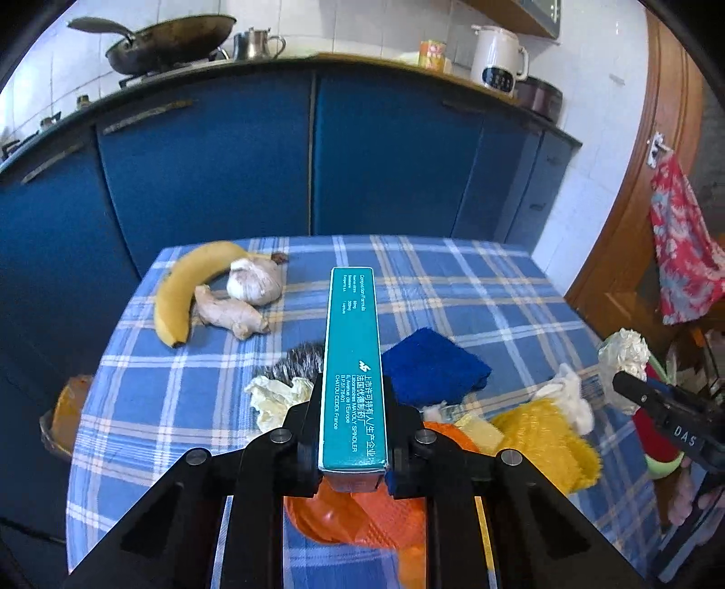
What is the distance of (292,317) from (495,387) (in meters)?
0.190

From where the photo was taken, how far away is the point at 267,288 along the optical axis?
0.243 meters

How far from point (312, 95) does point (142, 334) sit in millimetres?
446

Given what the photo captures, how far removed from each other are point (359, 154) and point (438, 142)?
0.217 metres

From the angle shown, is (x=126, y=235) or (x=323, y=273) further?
(x=126, y=235)

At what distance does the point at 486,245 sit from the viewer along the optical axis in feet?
1.250

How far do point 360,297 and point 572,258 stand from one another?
1.484 metres

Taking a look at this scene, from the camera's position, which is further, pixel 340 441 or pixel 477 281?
pixel 477 281

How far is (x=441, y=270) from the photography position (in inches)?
12.54

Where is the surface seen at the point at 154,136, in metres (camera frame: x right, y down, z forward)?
(-0.315, -0.270, 0.286)

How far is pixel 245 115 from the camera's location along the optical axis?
346 mm

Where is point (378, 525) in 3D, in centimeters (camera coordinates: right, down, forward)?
(1.1, 10.8, 10.9)

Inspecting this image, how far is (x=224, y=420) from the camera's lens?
175mm

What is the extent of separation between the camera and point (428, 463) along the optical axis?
0.066 metres

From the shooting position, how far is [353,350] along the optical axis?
93 mm

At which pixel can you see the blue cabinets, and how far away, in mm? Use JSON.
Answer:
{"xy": [204, 158], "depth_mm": 362}

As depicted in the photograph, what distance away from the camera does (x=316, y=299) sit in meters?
0.268

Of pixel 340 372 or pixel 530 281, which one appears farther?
pixel 530 281

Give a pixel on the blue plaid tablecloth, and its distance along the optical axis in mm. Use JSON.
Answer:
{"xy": [453, 289], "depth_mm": 295}

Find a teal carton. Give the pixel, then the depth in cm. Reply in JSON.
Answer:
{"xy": [351, 362], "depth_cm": 9.0}
